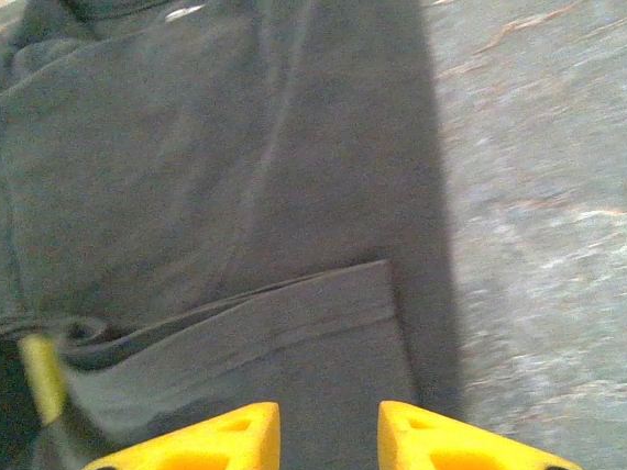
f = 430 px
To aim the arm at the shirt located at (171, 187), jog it 82 millimetres to the left and 9 millimetres up.
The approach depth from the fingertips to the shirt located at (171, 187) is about 149 millimetres.
